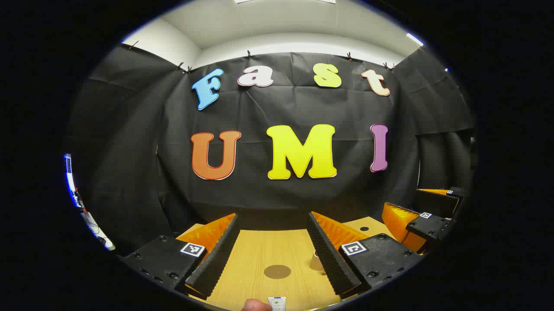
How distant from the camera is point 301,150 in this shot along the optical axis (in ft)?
2.150

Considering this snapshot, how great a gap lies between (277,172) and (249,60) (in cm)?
91.1

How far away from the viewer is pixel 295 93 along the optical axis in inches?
27.87

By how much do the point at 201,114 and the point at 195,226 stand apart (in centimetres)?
73.1

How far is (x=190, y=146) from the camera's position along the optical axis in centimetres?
66.8

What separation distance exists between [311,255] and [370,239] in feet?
1.586

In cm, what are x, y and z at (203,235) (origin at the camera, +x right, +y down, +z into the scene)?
(-6.1, 7.4, 8.4)

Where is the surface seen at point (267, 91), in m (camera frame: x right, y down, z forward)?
(-0.052, -0.438, 0.714)

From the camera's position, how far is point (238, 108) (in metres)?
0.710

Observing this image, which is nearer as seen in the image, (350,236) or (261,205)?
(350,236)

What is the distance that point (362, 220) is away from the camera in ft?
1.958

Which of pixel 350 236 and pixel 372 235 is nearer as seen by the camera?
pixel 350 236

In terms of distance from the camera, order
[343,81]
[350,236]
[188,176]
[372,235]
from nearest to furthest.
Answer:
[350,236]
[372,235]
[188,176]
[343,81]

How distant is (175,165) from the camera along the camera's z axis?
0.595 meters

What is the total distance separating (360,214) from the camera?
614 mm

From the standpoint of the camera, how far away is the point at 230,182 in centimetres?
63.7

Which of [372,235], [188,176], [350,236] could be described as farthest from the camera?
[188,176]

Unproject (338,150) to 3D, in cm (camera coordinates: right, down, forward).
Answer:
(31.1, -4.2, 64.2)

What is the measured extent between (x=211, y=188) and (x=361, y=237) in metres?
0.680

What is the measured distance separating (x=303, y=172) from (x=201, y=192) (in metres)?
0.534

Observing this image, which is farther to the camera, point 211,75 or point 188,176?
point 211,75

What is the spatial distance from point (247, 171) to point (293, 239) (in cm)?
42.8

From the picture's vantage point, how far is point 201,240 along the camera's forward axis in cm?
7.6
